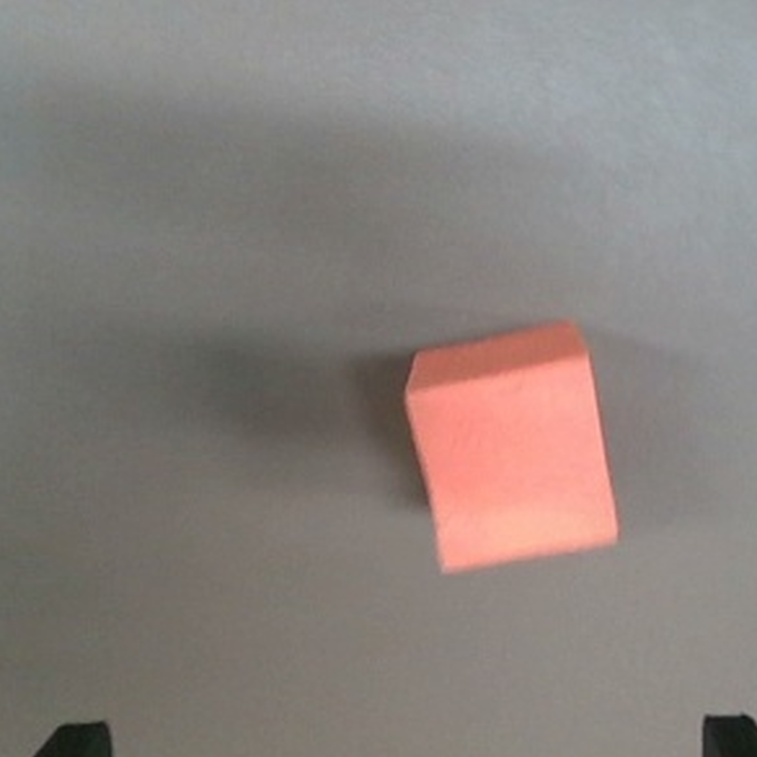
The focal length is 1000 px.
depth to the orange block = 32.0 cm
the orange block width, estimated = 5.9 cm
